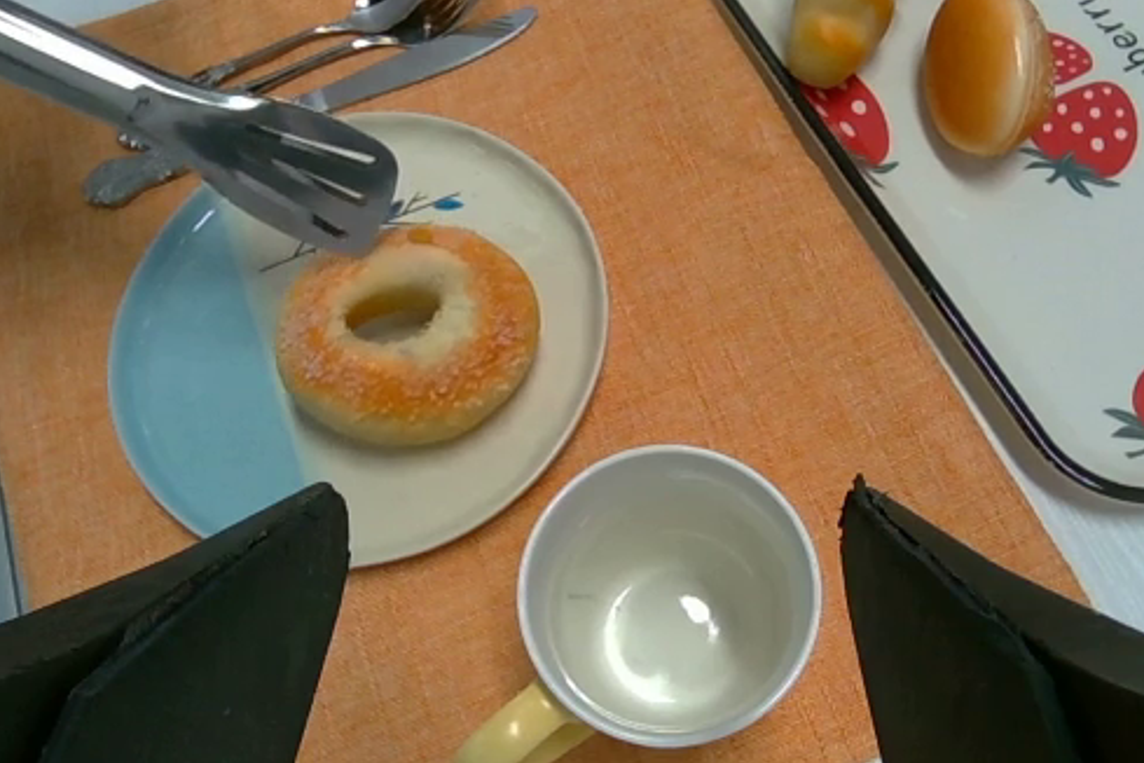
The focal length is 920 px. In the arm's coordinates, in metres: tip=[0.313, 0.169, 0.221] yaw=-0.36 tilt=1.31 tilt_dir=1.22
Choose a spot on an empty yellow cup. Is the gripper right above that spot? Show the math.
Empty yellow cup: pixel (667, 616)
Going straight down, the gripper lands at: (630, 673)
Gap right in the image ~ 0.014 m
Gap up in the image ~ 0.020 m
Image right, in the arm's axes = (cos(yaw), sin(yaw)) = (cos(-0.36), sin(-0.36)) = (0.936, -0.352)
Image up, in the arm's axes = (-sin(yaw), cos(yaw)) = (0.352, 0.936)
Move = gap right * image right + gap up * image up = 0.014 * (0.936, -0.352) + 0.020 * (0.352, 0.936) = (0.020, 0.014) m
Target = tip + move = (0.313, 0.169) + (0.020, 0.014) = (0.333, 0.183) m
Length of the move = sqrt(0.020**2 + 0.014**2) = 0.024 m
Lined up (within 0.02 m)? 0.024 >= 0.02, so no
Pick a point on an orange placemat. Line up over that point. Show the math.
Orange placemat: pixel (773, 347)
Going straight down, the gripper lands at: (630, 673)
Gap right in the image ~ 0.056 m
Gap up in the image ~ 0.128 m
Image right, in the arm's axes = (cos(yaw), sin(yaw)) = (cos(-0.36), sin(-0.36)) = (0.936, -0.352)
Image up, in the arm's axes = (-sin(yaw), cos(yaw)) = (0.352, 0.936)
Move = gap right * image right + gap up * image up = 0.056 * (0.936, -0.352) + 0.128 * (0.352, 0.936) = (0.097, 0.100) m
Target = tip + move = (0.313, 0.169) + (0.097, 0.100) = (0.410, 0.269) m
Length of the move = sqrt(0.097**2 + 0.100**2) = 0.139 m
Lined up before moving (within 0.02 m)? 0.139 >= 0.02, so no
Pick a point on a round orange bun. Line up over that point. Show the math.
Round orange bun: pixel (986, 62)
Going straight down, the gripper lands at: (630, 673)
Gap right in the image ~ 0.147 m
Gap up in the image ~ 0.242 m
Image right, in the arm's axes = (cos(yaw), sin(yaw)) = (cos(-0.36), sin(-0.36)) = (0.936, -0.352)
Image up, in the arm's axes = (-sin(yaw), cos(yaw)) = (0.352, 0.936)
Move = gap right * image right + gap up * image up = 0.147 * (0.936, -0.352) + 0.242 * (0.352, 0.936) = (0.223, 0.175) m
Target = tip + move = (0.313, 0.169) + (0.223, 0.175) = (0.536, 0.344) m
Length of the move = sqrt(0.223**2 + 0.175**2) = 0.283 m
Lined up before moving (within 0.02 m)? 0.283 >= 0.02, so no
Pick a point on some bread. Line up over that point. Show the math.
Bread: pixel (405, 331)
Going straight down, the gripper lands at: (630, 673)
Gap right in the image ~ -0.090 m
Gap up in the image ~ 0.129 m
Image right, in the arm's axes = (cos(yaw), sin(yaw)) = (cos(-0.36), sin(-0.36)) = (0.936, -0.352)
Image up, in the arm's axes = (-sin(yaw), cos(yaw)) = (0.352, 0.936)
Move = gap right * image right + gap up * image up = -0.090 * (0.936, -0.352) + 0.129 * (0.352, 0.936) = (-0.039, 0.152) m
Target = tip + move = (0.313, 0.169) + (-0.039, 0.152) = (0.274, 0.321) m
Length of the move = sqrt((-0.039)**2 + 0.152**2) = 0.157 m
Lined up before moving (within 0.02 m)? 0.157 >= 0.02, so no
